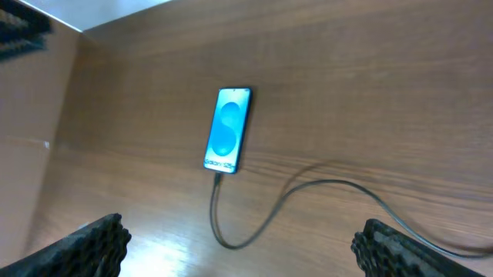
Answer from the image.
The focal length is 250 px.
> From the wrist camera, does the phone at column 223, row 150 show up left or right of the gripper?
left
> gripper pushed 60 centimetres where it points... still short of the phone at column 223, row 150? True or false?
false
